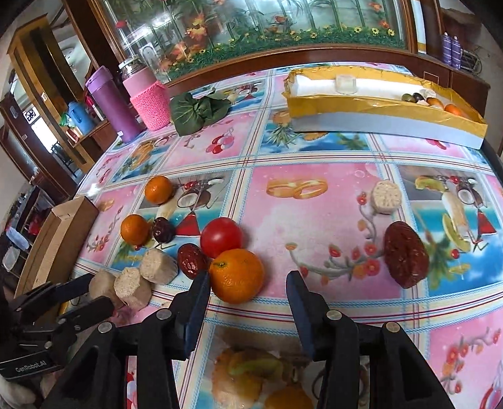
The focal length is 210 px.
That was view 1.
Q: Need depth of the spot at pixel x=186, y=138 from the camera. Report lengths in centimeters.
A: 31.7
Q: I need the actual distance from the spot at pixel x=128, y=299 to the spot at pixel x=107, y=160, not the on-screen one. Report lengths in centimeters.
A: 44.5
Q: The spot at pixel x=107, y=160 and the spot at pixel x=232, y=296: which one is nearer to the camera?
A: spot at pixel x=232, y=296
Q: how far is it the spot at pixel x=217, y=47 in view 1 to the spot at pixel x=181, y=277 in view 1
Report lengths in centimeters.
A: 133.4
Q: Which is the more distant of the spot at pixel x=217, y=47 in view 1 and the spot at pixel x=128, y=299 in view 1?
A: spot at pixel x=217, y=47 in view 1
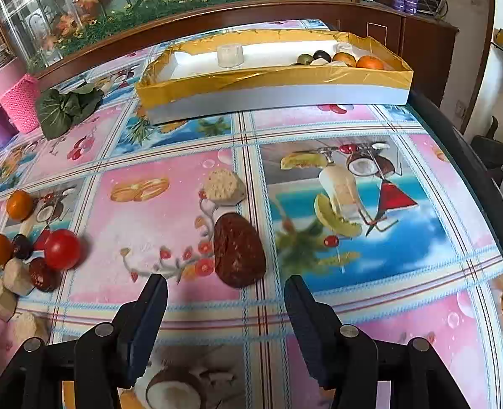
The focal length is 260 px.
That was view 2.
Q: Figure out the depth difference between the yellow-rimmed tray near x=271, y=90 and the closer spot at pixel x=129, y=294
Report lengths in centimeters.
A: 8.5
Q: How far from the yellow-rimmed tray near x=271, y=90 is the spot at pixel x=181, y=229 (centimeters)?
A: 15.2
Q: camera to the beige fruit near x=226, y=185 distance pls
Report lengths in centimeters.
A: 16.2
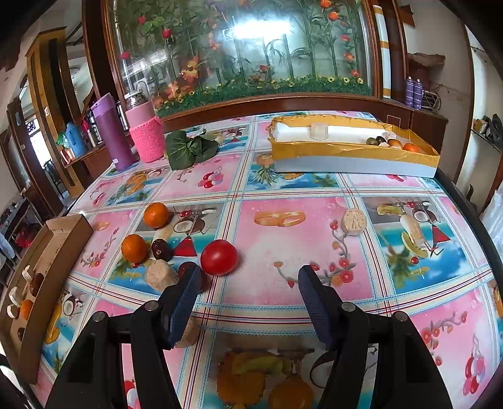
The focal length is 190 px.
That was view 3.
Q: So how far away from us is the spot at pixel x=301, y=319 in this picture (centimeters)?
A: 12.3
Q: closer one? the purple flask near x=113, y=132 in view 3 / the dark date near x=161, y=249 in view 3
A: dark date
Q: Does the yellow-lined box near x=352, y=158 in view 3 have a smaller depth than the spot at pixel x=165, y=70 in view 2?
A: yes
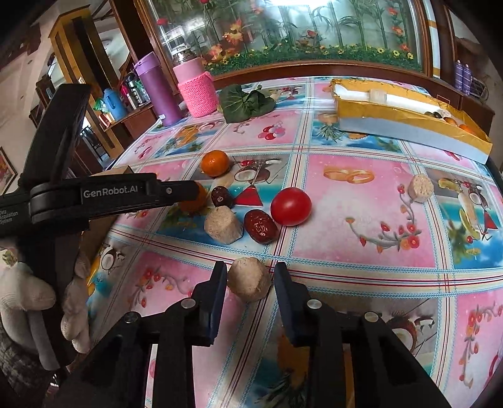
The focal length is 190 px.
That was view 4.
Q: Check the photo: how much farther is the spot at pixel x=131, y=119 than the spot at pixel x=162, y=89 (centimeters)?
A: 92.1
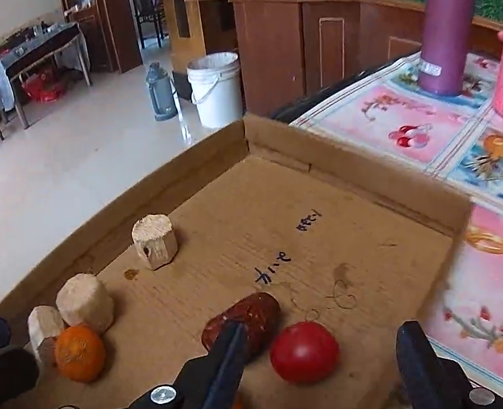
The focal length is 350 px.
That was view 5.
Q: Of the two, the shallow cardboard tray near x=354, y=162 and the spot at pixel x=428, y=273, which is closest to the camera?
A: spot at pixel x=428, y=273
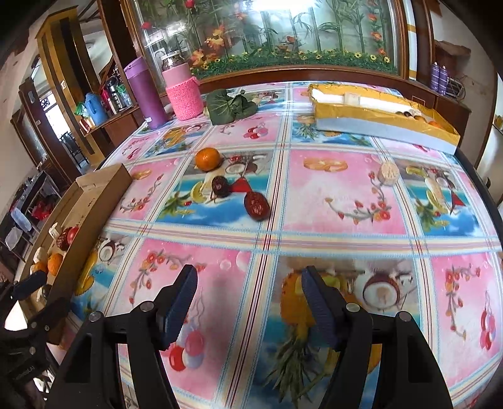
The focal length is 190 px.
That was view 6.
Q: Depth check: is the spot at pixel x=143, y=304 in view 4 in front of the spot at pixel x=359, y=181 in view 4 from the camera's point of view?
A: yes
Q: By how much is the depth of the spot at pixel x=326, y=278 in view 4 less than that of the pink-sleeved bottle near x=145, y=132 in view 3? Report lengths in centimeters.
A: 24.8
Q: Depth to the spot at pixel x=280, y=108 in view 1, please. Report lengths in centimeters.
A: 29.4
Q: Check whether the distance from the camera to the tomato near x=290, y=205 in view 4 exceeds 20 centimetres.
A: no
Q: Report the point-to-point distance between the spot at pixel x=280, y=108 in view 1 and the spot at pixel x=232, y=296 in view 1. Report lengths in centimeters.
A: 27.9
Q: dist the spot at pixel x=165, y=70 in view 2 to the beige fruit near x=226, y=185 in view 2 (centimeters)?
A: 25.0
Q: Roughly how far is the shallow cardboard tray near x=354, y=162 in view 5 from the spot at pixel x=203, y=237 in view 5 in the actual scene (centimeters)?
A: 12.1
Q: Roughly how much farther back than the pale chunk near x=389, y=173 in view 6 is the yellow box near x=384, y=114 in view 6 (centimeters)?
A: 3.8
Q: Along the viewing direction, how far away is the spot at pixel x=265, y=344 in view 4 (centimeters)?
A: 10.3
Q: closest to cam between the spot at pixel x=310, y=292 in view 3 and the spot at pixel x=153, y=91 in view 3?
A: spot at pixel x=310, y=292 in view 3
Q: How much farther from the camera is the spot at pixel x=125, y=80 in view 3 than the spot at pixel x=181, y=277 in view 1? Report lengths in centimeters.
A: 82.3
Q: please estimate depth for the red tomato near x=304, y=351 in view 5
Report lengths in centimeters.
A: 14.6
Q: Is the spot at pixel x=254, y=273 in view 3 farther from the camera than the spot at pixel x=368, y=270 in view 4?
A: yes
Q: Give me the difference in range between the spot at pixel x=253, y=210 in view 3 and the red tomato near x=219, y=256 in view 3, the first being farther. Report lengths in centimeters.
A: 6.9
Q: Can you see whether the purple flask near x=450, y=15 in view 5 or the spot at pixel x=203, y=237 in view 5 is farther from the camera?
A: purple flask near x=450, y=15 in view 5
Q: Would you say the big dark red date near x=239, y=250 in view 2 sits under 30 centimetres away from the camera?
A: yes
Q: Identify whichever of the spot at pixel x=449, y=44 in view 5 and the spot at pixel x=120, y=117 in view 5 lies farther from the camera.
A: spot at pixel x=120, y=117 in view 5
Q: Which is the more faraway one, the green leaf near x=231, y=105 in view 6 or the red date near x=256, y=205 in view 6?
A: green leaf
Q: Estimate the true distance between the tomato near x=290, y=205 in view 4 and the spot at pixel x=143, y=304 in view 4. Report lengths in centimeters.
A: 15.2
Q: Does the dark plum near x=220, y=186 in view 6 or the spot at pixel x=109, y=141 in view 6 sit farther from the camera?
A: spot at pixel x=109, y=141 in view 6
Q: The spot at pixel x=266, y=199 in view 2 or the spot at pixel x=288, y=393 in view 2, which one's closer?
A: spot at pixel x=288, y=393 in view 2
